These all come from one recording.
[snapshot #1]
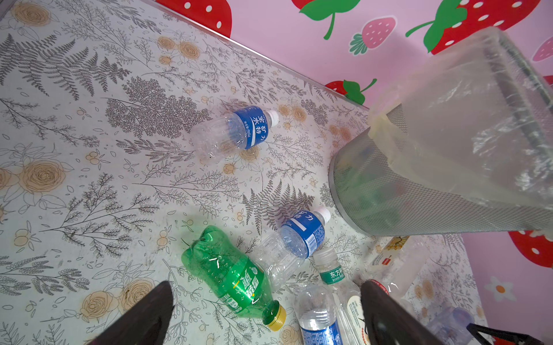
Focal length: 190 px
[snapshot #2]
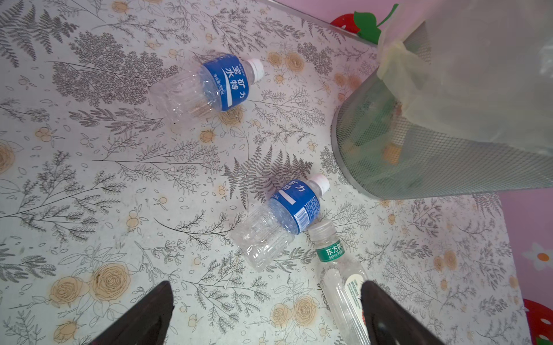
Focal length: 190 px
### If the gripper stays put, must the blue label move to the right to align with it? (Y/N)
Y

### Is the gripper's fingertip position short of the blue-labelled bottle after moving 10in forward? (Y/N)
N

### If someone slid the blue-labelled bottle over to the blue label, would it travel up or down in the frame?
up

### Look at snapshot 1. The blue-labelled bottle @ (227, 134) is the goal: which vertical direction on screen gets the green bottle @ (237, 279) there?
up

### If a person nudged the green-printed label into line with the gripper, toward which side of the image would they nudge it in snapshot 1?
left

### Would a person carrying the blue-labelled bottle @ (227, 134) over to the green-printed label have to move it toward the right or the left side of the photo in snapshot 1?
right

